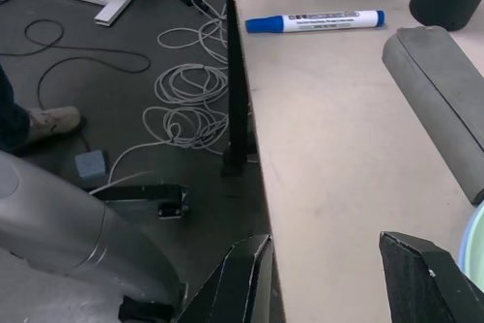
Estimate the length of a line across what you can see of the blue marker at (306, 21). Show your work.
Physical size ≈ 11.0 cm
Edges: (246, 25), (383, 18)
Size in the image = sqrt((383 - 246)^2 + (25 - 18)^2) = 137 px
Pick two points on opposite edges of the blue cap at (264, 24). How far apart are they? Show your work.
Physical size ≈ 2.8 cm
Edges: (245, 24), (283, 24)
Size in the image = 283 - 245 = 38 px
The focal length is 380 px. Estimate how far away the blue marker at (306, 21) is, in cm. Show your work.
Distance = focal length * physical size / size in the image = 380 * 11.0 / 137 = 30.5 cm
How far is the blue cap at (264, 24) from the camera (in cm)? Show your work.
Distance = focal length * physical size / size in the image = 380 * 2.8 / 38 = 28.0 cm
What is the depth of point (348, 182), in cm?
22.7
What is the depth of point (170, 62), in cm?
119.5
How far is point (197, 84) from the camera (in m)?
1.16
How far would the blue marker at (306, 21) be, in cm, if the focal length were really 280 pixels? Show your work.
Distance = focal length * physical size / size in the image = 280 * 11.0 / 137 = 22.5 cm
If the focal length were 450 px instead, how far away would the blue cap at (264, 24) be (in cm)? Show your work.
Distance = focal length * physical size / size in the image = 450 * 2.8 / 38 = 33.2 cm
